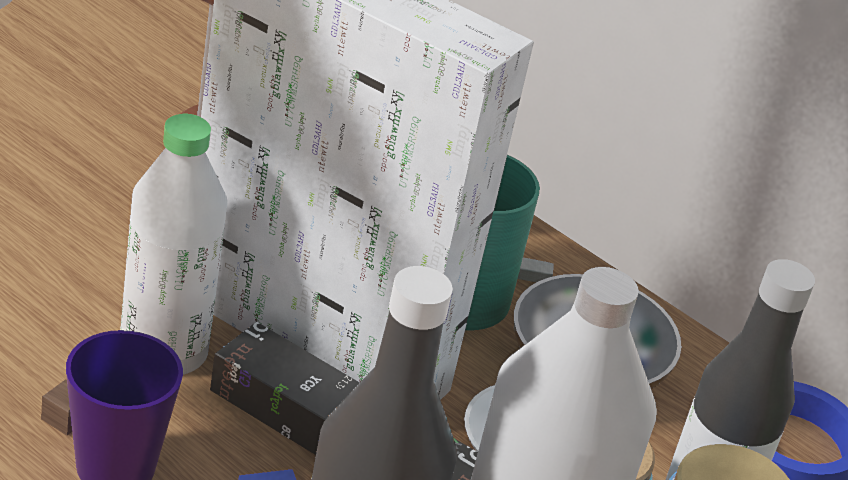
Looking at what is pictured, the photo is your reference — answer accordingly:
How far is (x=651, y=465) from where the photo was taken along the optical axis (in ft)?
3.80

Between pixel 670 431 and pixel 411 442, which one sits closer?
pixel 411 442

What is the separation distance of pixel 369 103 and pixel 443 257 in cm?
11.2

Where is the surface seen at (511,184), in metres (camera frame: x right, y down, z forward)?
(0.066, -0.042, 1.384)

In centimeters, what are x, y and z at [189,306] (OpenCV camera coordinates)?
(-16.0, 4.5, 125.5)

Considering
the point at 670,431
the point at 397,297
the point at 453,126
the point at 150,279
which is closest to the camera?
the point at 397,297

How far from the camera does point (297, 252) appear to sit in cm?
126.9

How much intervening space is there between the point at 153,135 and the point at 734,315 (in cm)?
67.7

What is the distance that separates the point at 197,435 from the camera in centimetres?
125.0

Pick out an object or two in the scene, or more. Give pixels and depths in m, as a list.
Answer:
- cup (121, 382): 1.206 m

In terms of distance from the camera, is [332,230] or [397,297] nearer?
[397,297]

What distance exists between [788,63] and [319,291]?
0.64 metres

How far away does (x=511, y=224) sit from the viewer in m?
1.33

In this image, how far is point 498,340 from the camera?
54.37 inches

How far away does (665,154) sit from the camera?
1866 millimetres

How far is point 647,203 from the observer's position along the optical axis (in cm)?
190.6

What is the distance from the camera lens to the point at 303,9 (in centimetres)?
116.5

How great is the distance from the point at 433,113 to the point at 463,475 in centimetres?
24.4
